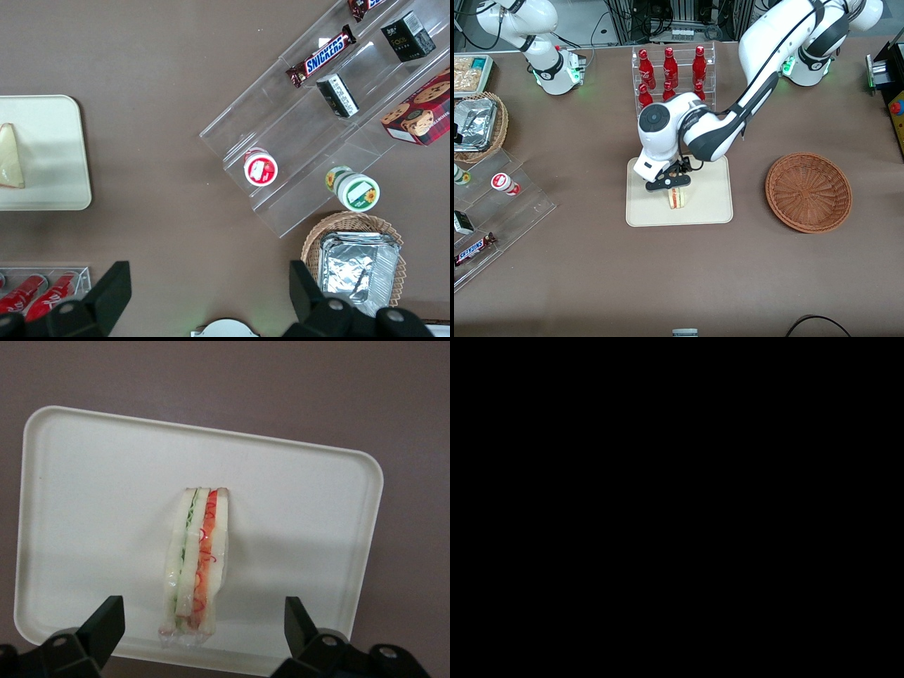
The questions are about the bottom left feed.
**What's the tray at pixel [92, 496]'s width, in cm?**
26.9 centimetres

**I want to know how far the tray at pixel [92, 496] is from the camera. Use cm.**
29.3 centimetres

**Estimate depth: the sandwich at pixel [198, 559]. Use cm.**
23.3 centimetres

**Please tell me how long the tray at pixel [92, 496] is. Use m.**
0.379 metres

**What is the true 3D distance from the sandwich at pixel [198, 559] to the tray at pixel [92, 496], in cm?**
14.6 centimetres

